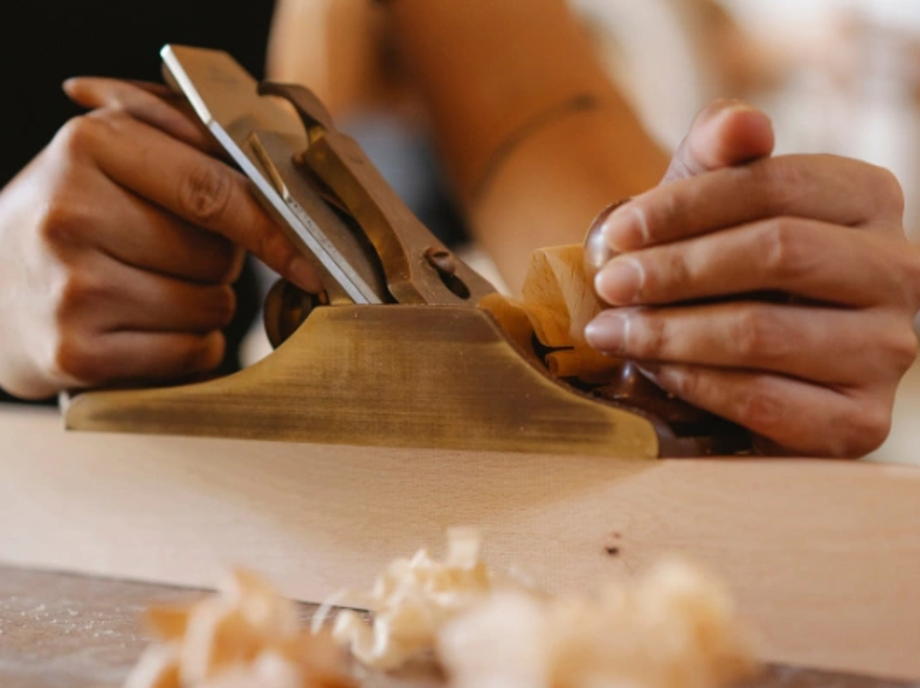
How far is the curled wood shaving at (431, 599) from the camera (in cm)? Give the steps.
Edge pixels: (350, 651), (482, 539)
True size ≈ 5.0 cm
Apparent size = sqrt((482 - 350)^2 + (651 - 539)^2) = 173 px
Focal length ≈ 2510 px
Distance = focal length * true size / apparent size = 2510 * 5.0 / 173 = 72.5 cm
